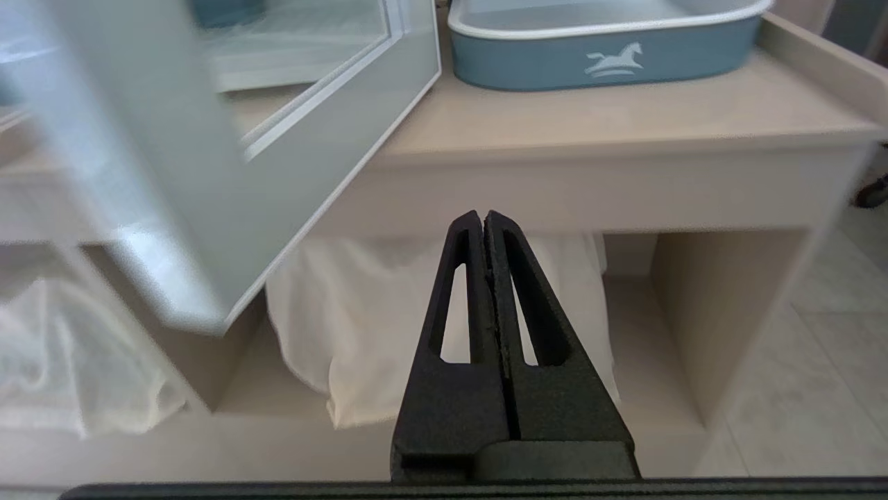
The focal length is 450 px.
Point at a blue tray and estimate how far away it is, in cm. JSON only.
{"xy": [604, 42], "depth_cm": 44.4}
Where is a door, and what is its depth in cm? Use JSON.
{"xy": [209, 180], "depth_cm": 20.6}
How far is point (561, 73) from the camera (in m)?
0.466
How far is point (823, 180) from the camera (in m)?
0.406
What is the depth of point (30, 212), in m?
0.507
